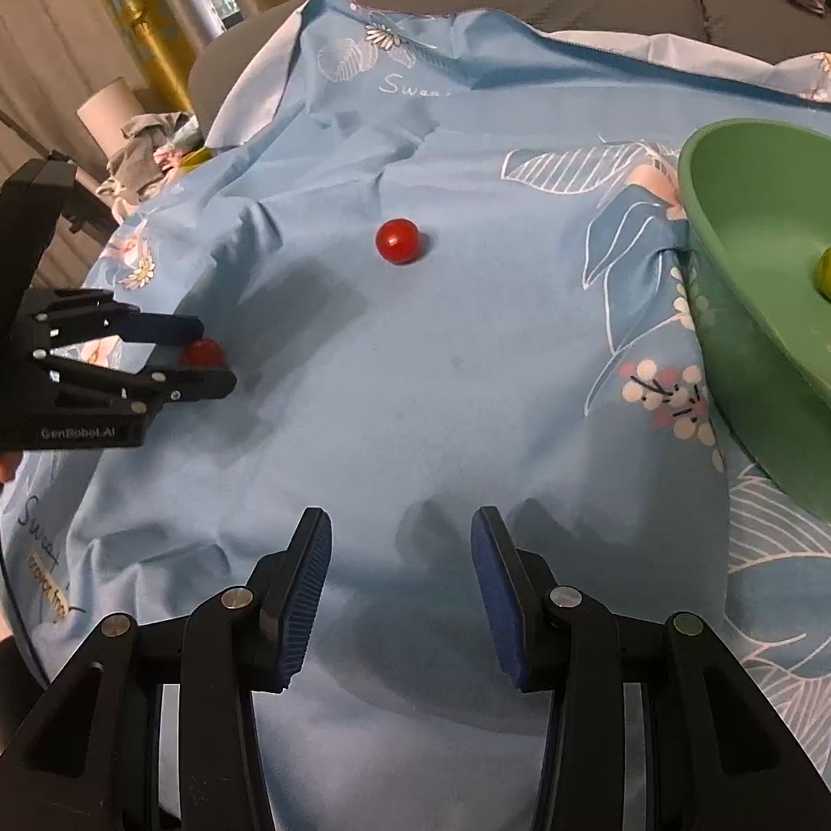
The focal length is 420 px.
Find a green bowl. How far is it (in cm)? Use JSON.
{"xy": [767, 361], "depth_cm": 8.3}
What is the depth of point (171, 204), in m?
0.424
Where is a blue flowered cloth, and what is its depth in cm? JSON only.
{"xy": [522, 370], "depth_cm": 17.9}
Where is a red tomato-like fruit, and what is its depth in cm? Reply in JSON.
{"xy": [397, 240], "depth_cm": 23.2}
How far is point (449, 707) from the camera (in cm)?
10.7
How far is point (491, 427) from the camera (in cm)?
17.0
